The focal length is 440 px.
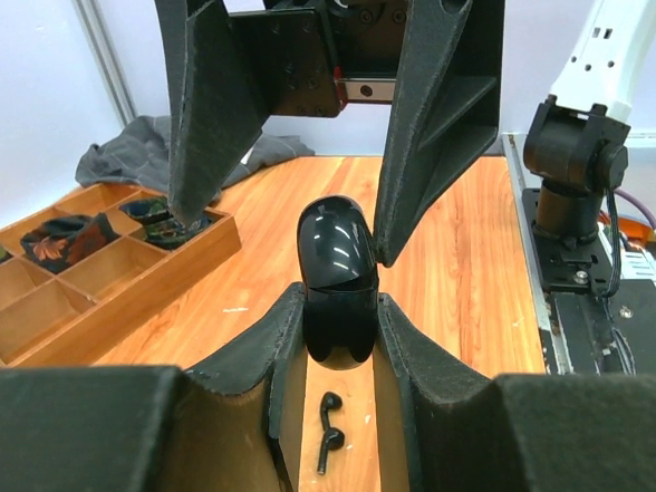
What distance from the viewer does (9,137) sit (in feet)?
2.208

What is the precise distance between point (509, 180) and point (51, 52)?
0.766m

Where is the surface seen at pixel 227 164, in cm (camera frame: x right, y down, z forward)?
(-4.5, -3.6, 19.4)

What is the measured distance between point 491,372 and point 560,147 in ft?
0.720

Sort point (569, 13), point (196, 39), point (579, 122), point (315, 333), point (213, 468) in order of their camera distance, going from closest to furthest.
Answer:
point (213, 468)
point (315, 333)
point (196, 39)
point (579, 122)
point (569, 13)

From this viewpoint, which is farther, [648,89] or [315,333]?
[648,89]

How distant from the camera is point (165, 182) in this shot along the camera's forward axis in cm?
63.9

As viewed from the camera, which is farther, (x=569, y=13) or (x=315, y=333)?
(x=569, y=13)

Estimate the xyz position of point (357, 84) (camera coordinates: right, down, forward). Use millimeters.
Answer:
(13, -73, 194)

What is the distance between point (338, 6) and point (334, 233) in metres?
0.112

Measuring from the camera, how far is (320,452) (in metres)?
0.311

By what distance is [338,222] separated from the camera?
0.120 m

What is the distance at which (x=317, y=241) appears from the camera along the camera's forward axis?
117 millimetres

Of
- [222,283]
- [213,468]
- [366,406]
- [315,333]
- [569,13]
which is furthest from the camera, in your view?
[569,13]

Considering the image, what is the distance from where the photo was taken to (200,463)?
0.047m

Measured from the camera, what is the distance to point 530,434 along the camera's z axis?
31 millimetres

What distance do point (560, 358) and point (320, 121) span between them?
0.593m

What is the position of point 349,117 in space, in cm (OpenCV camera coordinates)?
(4.0, -23.3, 79.0)

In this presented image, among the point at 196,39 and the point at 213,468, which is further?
the point at 196,39

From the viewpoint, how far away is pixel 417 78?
128 mm

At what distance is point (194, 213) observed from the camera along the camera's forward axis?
18.0 cm

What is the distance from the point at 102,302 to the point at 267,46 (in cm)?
32.1

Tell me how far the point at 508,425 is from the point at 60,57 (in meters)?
0.918
